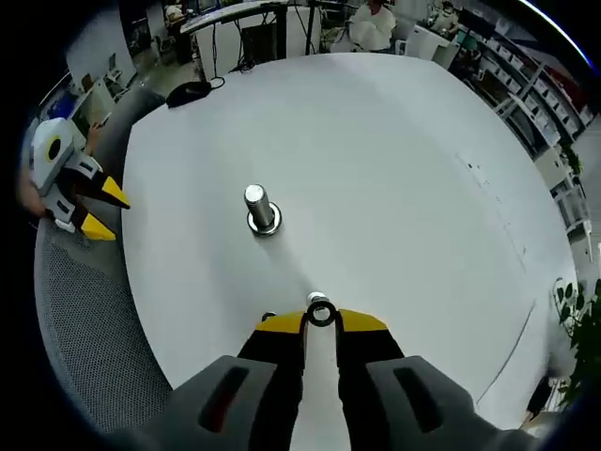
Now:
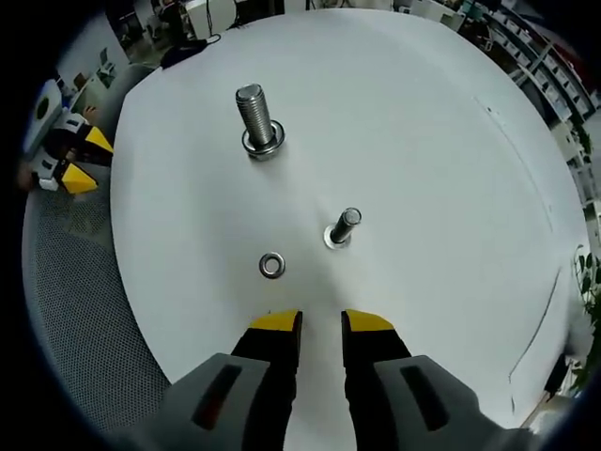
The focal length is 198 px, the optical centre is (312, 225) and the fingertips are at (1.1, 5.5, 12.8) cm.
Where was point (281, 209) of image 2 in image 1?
[278, 283]
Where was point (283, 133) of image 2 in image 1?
[280, 216]
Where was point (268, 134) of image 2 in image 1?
[268, 219]
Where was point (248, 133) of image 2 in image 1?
[252, 217]
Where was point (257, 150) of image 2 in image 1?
[259, 230]
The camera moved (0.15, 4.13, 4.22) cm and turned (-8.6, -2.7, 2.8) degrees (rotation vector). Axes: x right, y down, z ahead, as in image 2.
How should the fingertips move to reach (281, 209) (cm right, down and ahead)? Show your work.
Match in image 1: (278, 283)
Lens distortion: small
With the camera's turn undone = (278, 283) rotated by (8.6, 2.7, -2.8) degrees = (291, 253)
Shift in y = 253 − 209 = 44 px
Pixels from centre = 253 − 225 = 28 px
Depth = (focal length × move down − pixels from centre × move ahead) ÷ shift = (198 × 4.13 − 28 × 4.22) ÷ 44 = (817.74 − 118.16) ÷ 44 = 699.58 ÷ 44 = 15.9 cm
Right of the camera = (x − centre x) × depth ÷ focal length = (281 − 312) × 15.9 ÷ 198 = -2.5 cm
Down from the camera = (y − centre y) × depth ÷ focal length = (209 − 225) × 15.9 ÷ 198 = -1.3 cm
From the fingertips = (right, down, depth) − fingertips = (-2.5, -1.3, 15.9) − (1.1, 5.5, 12.8) = (-3.6, -6.8, 3.1) cm
Would the fingertips close on that exact spot? no
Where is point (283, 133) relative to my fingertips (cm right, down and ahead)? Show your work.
Match in image 1: (280, 216)
Lens distortion: too large to triangulate
Depth by eye ≈ 15.1 cm
Right of the camera ≈ -2.4 cm
Down from the camera ≈ -7.6 cm
From the fingertips = (right, down, depth) − fingertips = (-2.4, -7.6, 15.1) − (1.1, 5.5, 12.8) = (-3.5, -13.1, 2.3) cm
Would the fingertips close on that exact spot? no
